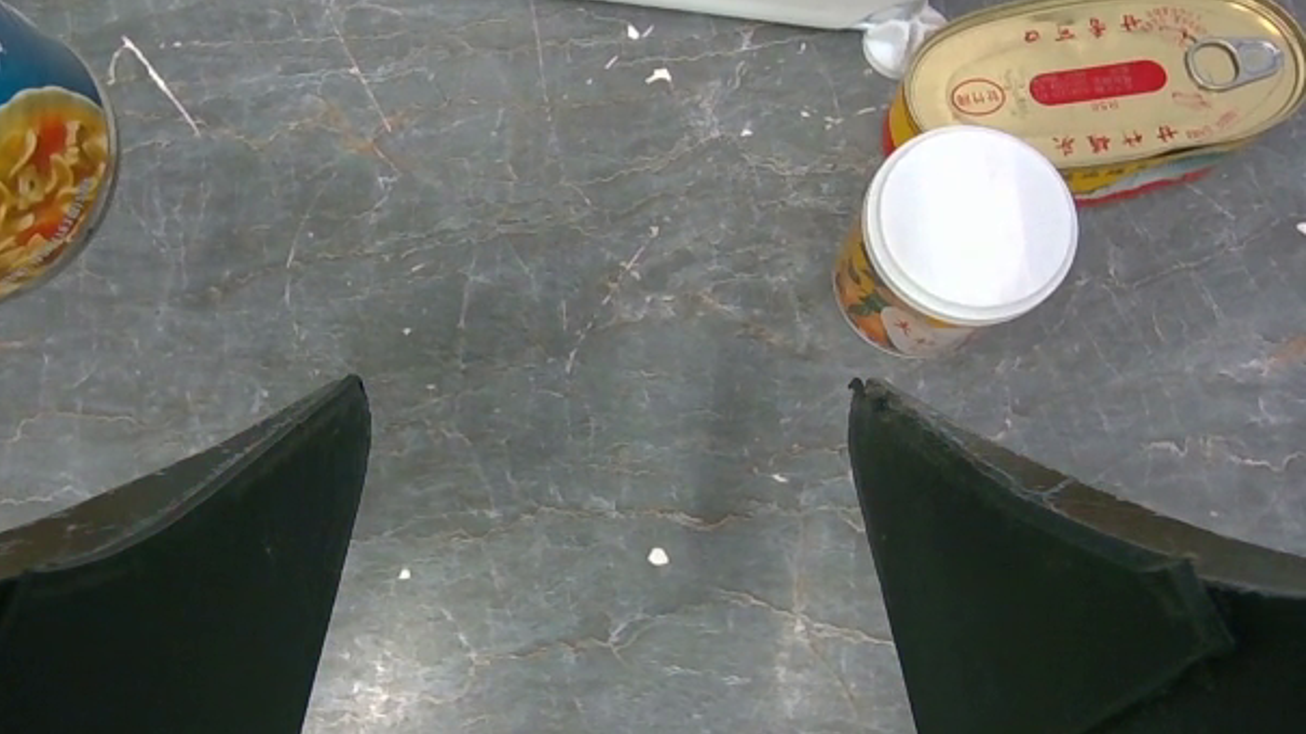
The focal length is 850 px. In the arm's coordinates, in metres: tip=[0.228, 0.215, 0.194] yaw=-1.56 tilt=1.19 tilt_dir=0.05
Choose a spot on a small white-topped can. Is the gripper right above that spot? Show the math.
Small white-topped can: at (963, 236)
Where the gripper would land: (654, 495)
Gap right in the picture ≈ 0.103 m
Gap up in the picture ≈ 0.073 m
Picture right, in the arm's axes = (cos(yaw), sin(yaw)) = (cos(-1.56), sin(-1.56)) = (0.011, -1.000)
Picture up, in the arm's axes = (-sin(yaw), cos(yaw)) = (1.000, 0.011)
Move = gap right × picture right + gap up × picture up = 0.103 × (0.011, -1.000) + 0.073 × (1.000, 0.011) = (0.074, -0.102) m
New position = tip + move = (0.228, 0.215) + (0.074, -0.102) = (0.302, 0.113) m
Length of the move = √(0.074² + (-0.102)²) = 0.126 m
Lined up (within 0.02 m)? 0.126 ≥ 0.02, so no
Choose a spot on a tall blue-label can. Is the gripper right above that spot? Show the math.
Tall blue-label can: at (18, 115)
Where the gripper would land: (654, 495)
Gap right in the picture ≈ -0.140 m
Gap up in the picture ≈ 0.075 m
Picture right, in the arm's axes = (cos(yaw), sin(yaw)) = (cos(-1.56), sin(-1.56)) = (0.011, -1.000)
Picture up, in the arm's axes = (-sin(yaw), cos(yaw)) = (1.000, 0.011)
Move = gap right × picture right + gap up × picture up = -0.140 × (0.011, -1.000) + 0.075 × (1.000, 0.011) = (0.073, 0.141) m
New position = tip + move = (0.228, 0.215) + (0.073, 0.141) = (0.301, 0.356) m
Length of the move = √(0.073² + 0.141²) = 0.159 m
Lined up (within 0.02 m)? 0.159 ≥ 0.02, so no
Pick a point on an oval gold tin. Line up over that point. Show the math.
Oval gold tin: at (1136, 83)
Where the gripper would land: (654, 495)
Gap right in the picture ≈ 0.185 m
Gap up in the picture ≈ 0.145 m
Picture right, in the arm's axes = (cos(yaw), sin(yaw)) = (cos(-1.56), sin(-1.56)) = (0.011, -1.000)
Picture up, in the arm's axes = (-sin(yaw), cos(yaw)) = (1.000, 0.011)
Move = gap right × picture right + gap up × picture up = 0.185 × (0.011, -1.000) + 0.145 × (1.000, 0.011) = (0.147, -0.183) m
New position = tip + move = (0.228, 0.215) + (0.147, -0.183) = (0.375, 0.032) m
Length of the move = √(0.147² + (-0.183)²) = 0.235 m
Lined up before the move (within 0.02 m)? 0.235 ≥ 0.02, so no
